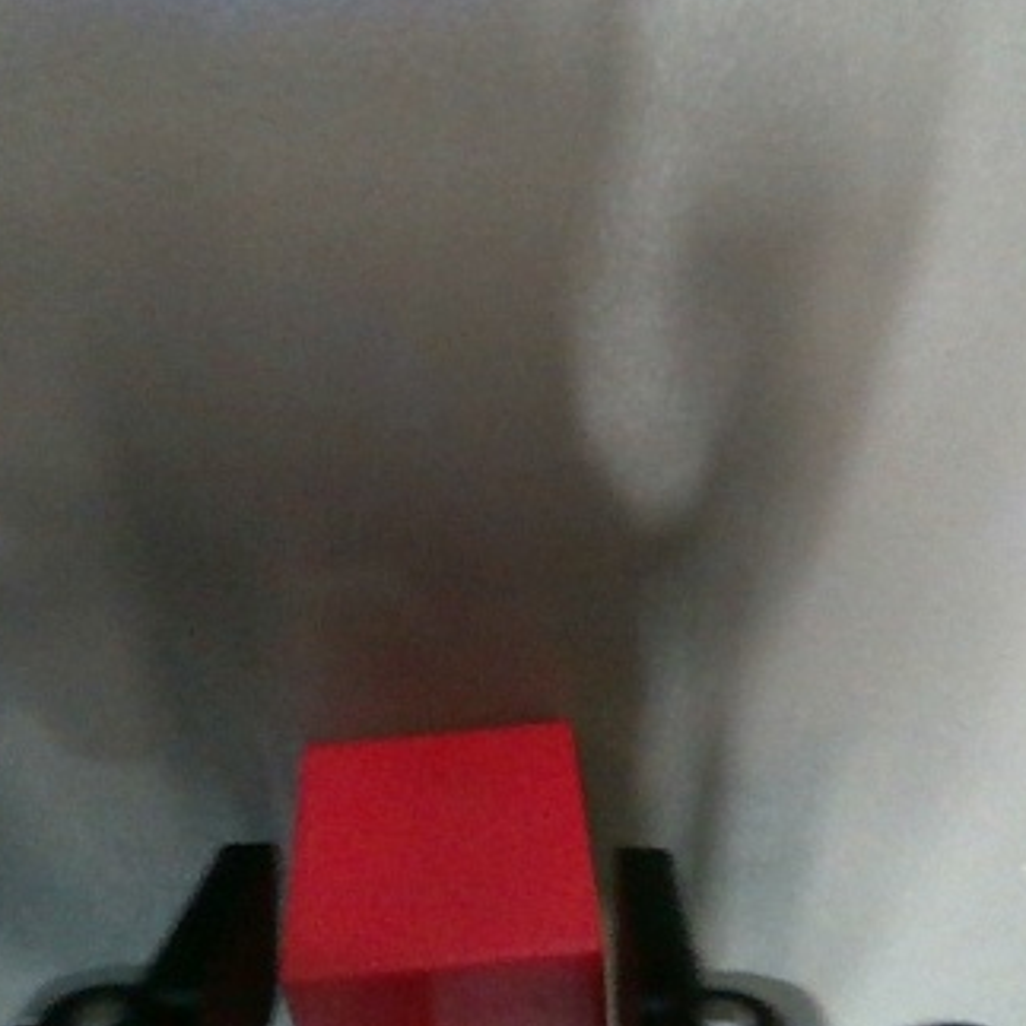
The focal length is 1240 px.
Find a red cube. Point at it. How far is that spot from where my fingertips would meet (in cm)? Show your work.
Where the fingertips would meet: at (444, 968), depth ≈ 16.4 cm
Red cube: at (443, 919), depth ≈ 13.3 cm
Ahead = object depth − fingertip depth = 13.3 − 16.4 = -3.1 cm
Right of the fingertips ≈ 0.2 cm
Down from the fingertips ≈ -1.7 cm
Distance = √(ahead² + right² + down²) = √((-3.1)² + 0.2² + (-1.7)²) = 3.5 cm
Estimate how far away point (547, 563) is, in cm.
14.2
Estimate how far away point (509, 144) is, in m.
0.116
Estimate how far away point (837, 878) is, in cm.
17.4
